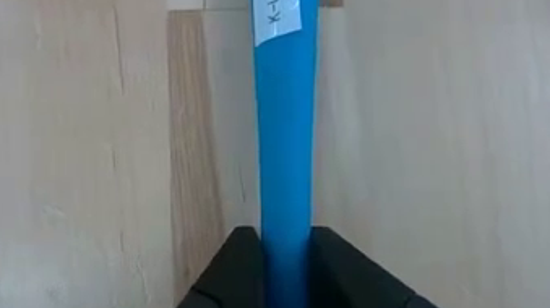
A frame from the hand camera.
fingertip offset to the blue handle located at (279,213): left: 5 millimetres, up: 15 millimetres, back: 12 millimetres
